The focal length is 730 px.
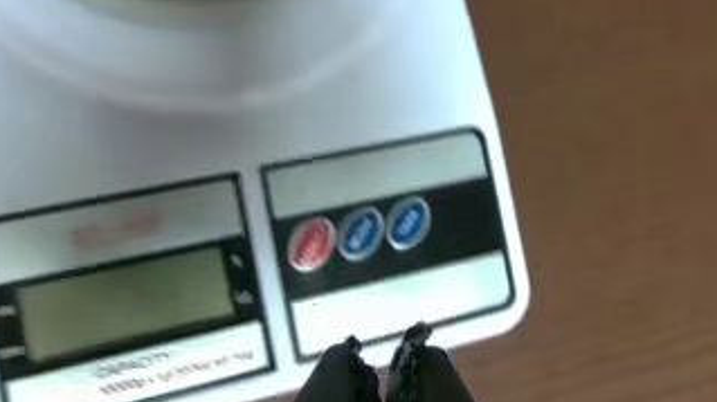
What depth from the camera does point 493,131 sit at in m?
0.222

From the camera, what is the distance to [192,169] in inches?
7.94

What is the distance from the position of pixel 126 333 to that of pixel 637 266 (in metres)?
0.164

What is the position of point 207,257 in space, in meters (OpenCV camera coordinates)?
(-0.041, 0.015, 0.202)

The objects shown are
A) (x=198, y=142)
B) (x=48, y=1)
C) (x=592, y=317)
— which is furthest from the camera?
(x=592, y=317)

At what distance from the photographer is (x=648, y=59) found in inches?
10.22

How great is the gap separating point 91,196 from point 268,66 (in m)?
0.058

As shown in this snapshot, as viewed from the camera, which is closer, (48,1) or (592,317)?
(48,1)

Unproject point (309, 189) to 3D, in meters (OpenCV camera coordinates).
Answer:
(-0.014, -0.004, 0.209)

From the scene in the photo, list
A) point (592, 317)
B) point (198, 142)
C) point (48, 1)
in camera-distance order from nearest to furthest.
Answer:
point (48, 1)
point (198, 142)
point (592, 317)

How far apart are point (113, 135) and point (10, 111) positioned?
0.027 meters

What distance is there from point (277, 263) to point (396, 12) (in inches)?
3.21

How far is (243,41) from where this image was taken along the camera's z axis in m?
0.193

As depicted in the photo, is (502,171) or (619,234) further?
(619,234)

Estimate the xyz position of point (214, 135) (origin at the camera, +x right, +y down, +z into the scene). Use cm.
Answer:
(-4.0, -1.8, 20.3)

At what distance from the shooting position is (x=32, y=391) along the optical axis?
0.192 metres

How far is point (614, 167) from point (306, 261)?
0.116 m

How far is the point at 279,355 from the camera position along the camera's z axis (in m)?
0.207

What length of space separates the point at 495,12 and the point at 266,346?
0.136 metres

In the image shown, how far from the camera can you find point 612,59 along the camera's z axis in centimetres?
25.7

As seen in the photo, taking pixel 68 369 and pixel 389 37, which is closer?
pixel 68 369

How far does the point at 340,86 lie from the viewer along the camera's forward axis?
212 millimetres

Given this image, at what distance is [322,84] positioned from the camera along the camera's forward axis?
0.689 ft
